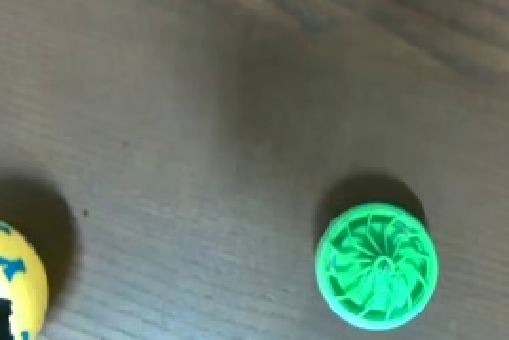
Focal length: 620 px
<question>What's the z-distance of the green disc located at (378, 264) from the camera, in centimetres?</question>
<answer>About 25.7 cm.</answer>
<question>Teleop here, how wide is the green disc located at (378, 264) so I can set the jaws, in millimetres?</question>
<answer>About 51 mm.</answer>
